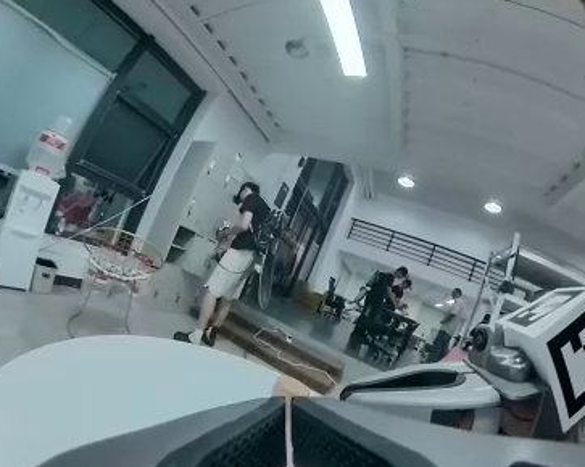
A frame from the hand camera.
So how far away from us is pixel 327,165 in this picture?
486 centimetres.
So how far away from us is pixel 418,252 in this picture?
445 centimetres.
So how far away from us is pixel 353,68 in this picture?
175 centimetres.
